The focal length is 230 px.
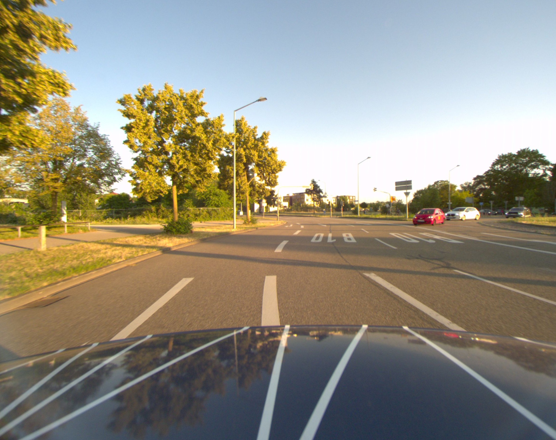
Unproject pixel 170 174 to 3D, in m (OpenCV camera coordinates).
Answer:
(-6.07, -2.62, 13.24)

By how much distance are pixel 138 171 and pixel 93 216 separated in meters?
23.3

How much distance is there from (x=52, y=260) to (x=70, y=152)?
32.7 feet

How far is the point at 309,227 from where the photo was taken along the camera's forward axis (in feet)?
67.7

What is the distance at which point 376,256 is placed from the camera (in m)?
7.57

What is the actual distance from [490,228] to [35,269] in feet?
77.5

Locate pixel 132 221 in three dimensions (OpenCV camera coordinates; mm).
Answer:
(-15301, 103, 24884)

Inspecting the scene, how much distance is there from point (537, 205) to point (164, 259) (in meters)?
83.6

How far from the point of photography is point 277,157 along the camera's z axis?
81.8 feet

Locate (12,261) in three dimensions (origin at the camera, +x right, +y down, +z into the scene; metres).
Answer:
(-8.48, 1.31, 7.80)

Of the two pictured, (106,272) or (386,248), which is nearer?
(106,272)

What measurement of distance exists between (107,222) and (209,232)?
18012mm

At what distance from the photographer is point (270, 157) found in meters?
22.1

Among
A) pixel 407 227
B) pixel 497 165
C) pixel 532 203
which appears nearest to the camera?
pixel 407 227

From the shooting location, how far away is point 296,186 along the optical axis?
1456 inches

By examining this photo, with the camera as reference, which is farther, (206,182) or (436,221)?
(436,221)

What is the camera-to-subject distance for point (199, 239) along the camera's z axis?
12660 mm

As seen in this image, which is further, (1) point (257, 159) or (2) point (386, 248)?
(1) point (257, 159)

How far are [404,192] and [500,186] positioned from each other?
69.6m

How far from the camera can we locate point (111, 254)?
8937 mm

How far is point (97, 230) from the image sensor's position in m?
17.5

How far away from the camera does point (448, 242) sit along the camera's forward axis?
32.8 ft

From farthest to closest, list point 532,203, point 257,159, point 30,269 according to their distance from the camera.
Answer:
point 532,203 > point 257,159 > point 30,269
